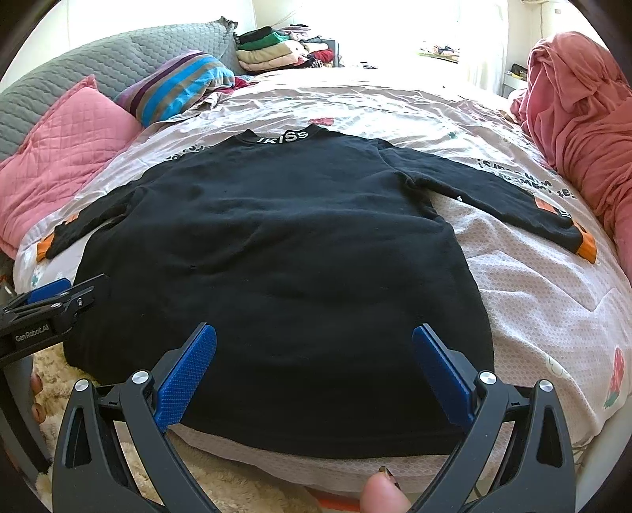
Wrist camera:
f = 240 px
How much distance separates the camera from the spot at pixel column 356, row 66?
I'd say 183.3 centimeters.
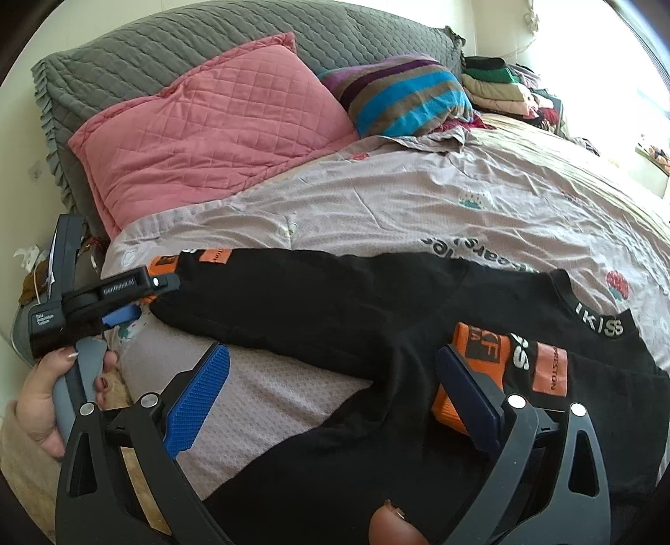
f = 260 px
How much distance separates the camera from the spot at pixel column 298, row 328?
I'd say 20.7 centimeters.
